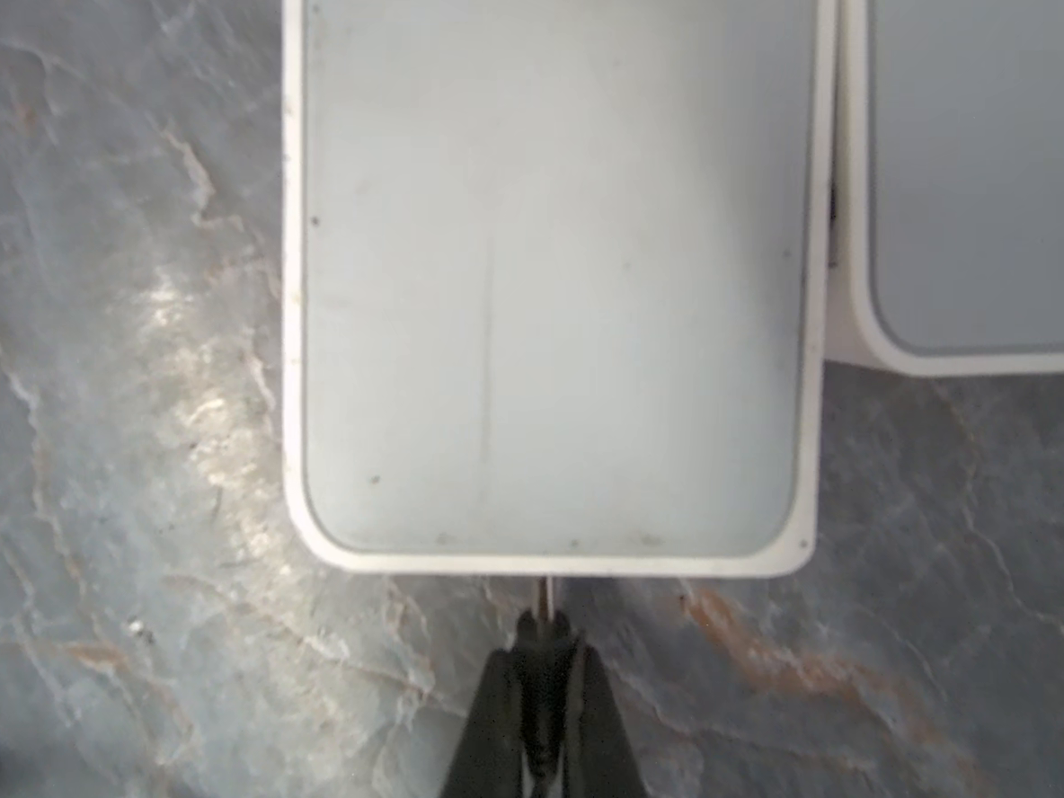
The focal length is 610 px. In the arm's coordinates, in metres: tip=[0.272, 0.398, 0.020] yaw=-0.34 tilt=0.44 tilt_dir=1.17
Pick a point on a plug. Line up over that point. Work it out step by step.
Plug: at (545, 600)
Spot straight below the gripper: (526, 655)
Error right in the image ≈ 0.003 m
Error up in the image ≈ 0.010 m
Image right, in the arm's axes = (cos(yaw), sin(yaw)) = (cos(-0.34), sin(-0.34)) = (0.943, -0.333)
Image up, in the arm's axes = (-sin(yaw), cos(yaw)) = (0.333, 0.943)
Move = error right × image right + error up × image up = 0.003 × (0.943, -0.333) + 0.010 × (0.333, 0.943) = (0.006, 0.008) m
Goal = tip + move = (0.272, 0.398) + (0.006, 0.008) = (0.278, 0.406) m
Distance to move = √(0.006² + 0.008²) = 0.010 m
Lined up before moving (within 0.02 m)? 0.010 < 0.02, so yes
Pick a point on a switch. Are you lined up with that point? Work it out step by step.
Switch: at (551, 194)
Spot straight below the gripper: (526, 655)
Error right in the image ≈ 0.002 m
Error up in the image ≈ 0.069 m
Image right, in the arm's axes = (cos(yaw), sin(yaw)) = (cos(-0.34), sin(-0.34)) = (0.943, -0.333)
Image up, in the arm's axes = (-sin(yaw), cos(yaw)) = (0.333, 0.943)
Move = error right × image right + error up × image up = 0.002 × (0.943, -0.333) + 0.069 × (0.333, 0.943) = (0.025, 0.064) m
Goal = tip + move = (0.272, 0.398) + (0.025, 0.064) = (0.297, 0.462) m
Distance to move = √(0.025² + 0.064²) = 0.069 m
Lined up (within 0.02 m)? 0.069 ≥ 0.02, so no
